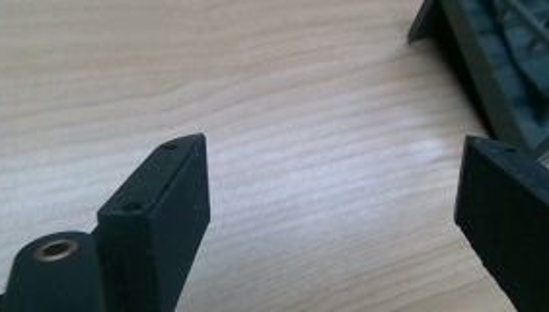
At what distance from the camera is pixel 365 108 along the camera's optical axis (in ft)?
0.670

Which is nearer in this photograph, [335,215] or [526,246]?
[526,246]

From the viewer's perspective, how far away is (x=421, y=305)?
0.528 feet

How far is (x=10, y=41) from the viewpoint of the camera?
195 mm

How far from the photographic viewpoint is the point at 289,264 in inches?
6.42

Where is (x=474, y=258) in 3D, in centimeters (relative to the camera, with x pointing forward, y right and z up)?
(17.3, 8.3, -4.2)

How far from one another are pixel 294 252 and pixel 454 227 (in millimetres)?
71

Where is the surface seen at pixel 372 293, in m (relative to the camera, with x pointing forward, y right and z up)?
(0.161, 0.038, -0.052)

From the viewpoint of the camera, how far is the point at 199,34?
8.41 inches

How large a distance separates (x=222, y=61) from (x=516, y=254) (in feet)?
0.531

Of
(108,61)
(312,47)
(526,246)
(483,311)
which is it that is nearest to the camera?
(526,246)

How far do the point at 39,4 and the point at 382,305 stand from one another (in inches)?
8.22

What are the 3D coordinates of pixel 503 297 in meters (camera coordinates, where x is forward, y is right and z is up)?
(0.166, 0.092, -0.056)

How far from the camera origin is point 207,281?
15.6cm

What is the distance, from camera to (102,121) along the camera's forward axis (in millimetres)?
182

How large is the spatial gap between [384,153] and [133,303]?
5.72 inches

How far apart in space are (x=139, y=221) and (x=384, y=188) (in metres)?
0.137

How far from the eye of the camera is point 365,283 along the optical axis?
0.163m

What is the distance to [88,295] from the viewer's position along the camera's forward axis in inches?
2.18

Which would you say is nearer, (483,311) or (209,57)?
(483,311)

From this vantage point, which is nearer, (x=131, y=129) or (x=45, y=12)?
(x=131, y=129)

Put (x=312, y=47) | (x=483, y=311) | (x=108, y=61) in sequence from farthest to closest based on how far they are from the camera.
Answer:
(x=312, y=47)
(x=108, y=61)
(x=483, y=311)

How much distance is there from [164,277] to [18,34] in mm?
177
